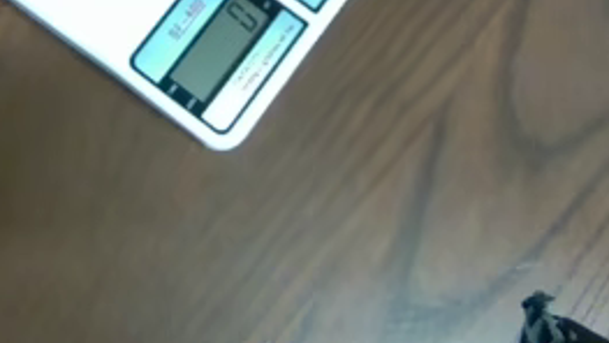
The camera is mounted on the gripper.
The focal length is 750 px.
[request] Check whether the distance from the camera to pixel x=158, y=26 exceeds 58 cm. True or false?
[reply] false
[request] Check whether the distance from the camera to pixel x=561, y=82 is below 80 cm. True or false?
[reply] true
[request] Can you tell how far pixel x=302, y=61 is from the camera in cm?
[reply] 36.1 cm
